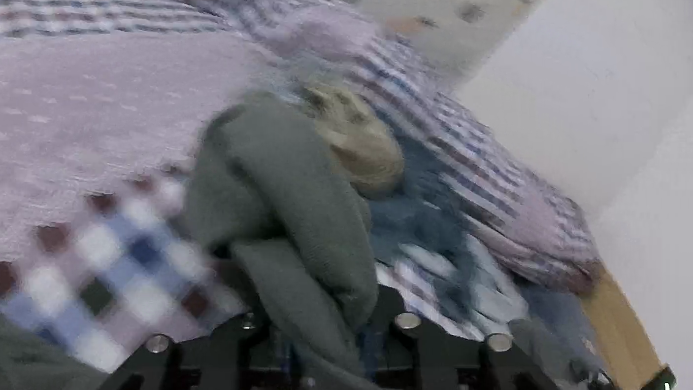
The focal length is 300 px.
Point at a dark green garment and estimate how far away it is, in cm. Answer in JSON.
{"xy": [272, 204], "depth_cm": 8.3}
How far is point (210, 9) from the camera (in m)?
0.596
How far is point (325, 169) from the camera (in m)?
0.086
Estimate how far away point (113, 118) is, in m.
0.231
